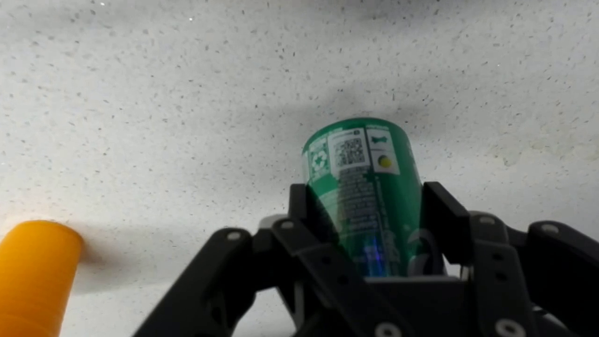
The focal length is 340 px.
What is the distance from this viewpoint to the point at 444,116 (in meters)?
0.266

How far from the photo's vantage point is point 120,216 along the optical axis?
11.84 inches

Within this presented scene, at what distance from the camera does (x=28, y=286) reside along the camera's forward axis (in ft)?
0.819

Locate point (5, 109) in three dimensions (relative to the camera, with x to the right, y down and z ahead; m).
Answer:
(-0.193, -0.036, 0.222)

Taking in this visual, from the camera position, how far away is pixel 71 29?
0.195m

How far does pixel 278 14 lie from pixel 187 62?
0.064 meters

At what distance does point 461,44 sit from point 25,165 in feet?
1.056

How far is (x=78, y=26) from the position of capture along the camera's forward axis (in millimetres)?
194

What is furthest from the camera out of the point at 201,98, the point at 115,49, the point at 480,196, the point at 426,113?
the point at 480,196

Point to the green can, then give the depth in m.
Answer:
(365, 182), 0.143 m

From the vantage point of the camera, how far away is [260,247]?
0.385 feet

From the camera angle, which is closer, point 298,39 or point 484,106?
point 298,39

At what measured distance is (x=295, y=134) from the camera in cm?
26.2

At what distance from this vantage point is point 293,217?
0.422ft

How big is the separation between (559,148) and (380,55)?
0.658 feet

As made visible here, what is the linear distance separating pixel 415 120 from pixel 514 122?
86 millimetres

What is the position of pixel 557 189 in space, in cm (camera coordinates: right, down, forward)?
(25.6, 2.5, 34.3)

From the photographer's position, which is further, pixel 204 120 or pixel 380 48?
pixel 204 120
